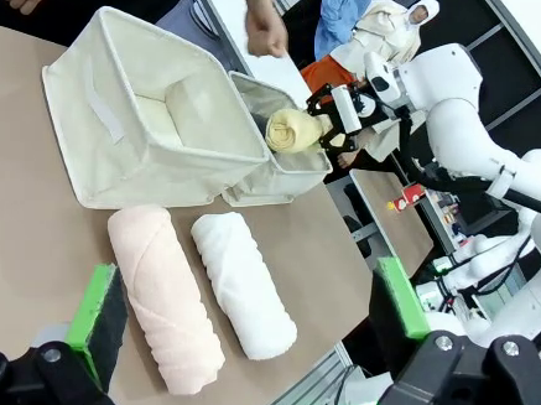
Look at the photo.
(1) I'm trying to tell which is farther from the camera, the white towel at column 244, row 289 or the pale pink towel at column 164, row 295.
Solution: Looking at the white towel at column 244, row 289 and the pale pink towel at column 164, row 295, the one further back is the white towel.
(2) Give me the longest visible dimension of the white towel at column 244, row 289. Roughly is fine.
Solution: Along its longest axis, the white towel at column 244, row 289 measures 21 cm.
